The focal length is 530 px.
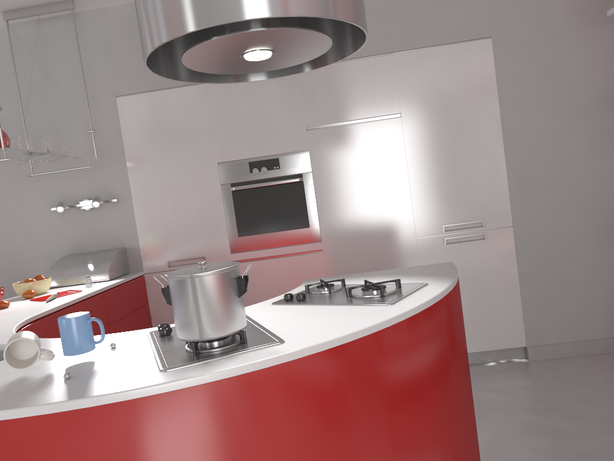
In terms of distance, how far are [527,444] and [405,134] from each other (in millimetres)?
1867

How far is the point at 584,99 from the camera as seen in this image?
127 inches

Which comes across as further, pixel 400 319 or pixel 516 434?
pixel 516 434

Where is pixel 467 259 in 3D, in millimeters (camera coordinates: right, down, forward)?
(1015, 180, 3364)

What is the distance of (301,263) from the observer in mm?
3444

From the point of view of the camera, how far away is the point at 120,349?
1475mm

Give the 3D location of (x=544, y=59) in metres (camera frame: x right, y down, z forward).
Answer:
(1.45, -1.04, 3.24)

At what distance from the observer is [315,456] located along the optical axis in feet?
4.10

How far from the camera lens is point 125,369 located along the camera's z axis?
127 centimetres

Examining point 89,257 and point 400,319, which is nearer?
point 400,319

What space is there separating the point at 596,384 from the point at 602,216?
1.03 meters

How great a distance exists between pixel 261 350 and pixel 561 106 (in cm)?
279

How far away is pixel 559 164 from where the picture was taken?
3.28m

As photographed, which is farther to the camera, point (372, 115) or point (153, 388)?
point (372, 115)

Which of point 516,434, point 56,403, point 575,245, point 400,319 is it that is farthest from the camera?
point 575,245

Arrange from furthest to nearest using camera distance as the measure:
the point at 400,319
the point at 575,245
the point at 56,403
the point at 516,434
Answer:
the point at 575,245 → the point at 516,434 → the point at 400,319 → the point at 56,403

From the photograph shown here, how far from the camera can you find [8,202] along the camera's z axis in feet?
11.7

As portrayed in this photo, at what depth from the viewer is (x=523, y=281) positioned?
3.35 meters

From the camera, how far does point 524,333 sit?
133 inches

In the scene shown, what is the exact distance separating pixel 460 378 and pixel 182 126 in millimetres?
2433

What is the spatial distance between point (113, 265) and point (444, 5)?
2.59 m

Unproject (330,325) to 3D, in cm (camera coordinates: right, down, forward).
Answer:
(6, 25, 141)

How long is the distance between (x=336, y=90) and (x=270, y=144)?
1.77 ft
